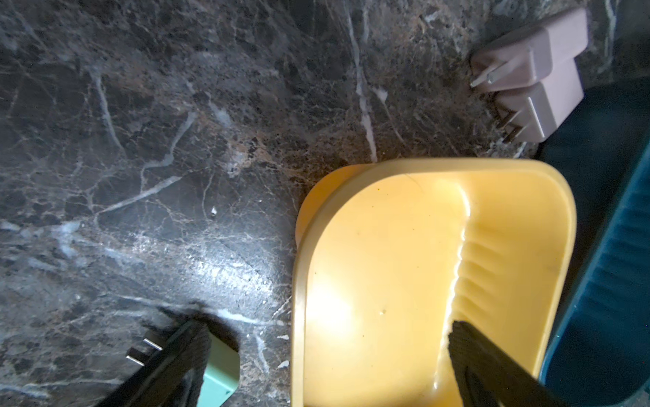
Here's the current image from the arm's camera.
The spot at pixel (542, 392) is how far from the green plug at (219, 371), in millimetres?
~155 mm
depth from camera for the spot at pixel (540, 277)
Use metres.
~0.153 m
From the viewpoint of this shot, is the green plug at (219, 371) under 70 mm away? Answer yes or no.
no
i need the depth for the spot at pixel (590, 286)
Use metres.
~0.254 m
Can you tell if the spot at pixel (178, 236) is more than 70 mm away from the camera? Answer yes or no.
yes
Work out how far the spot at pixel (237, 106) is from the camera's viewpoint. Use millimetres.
~138 mm
